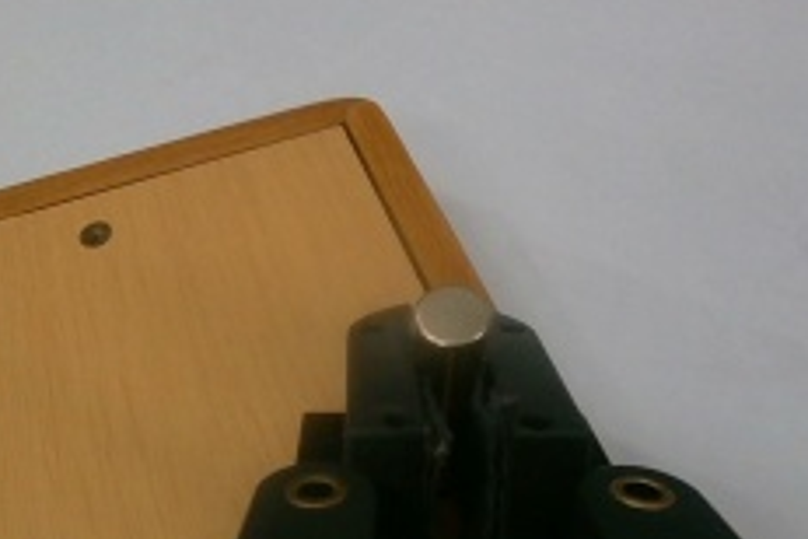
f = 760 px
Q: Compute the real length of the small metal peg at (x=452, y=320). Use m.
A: 0.013
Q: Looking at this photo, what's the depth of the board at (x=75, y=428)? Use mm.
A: 102
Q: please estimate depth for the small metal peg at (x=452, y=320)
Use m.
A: 0.088
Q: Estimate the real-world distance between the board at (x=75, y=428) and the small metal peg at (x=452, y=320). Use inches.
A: 2.1
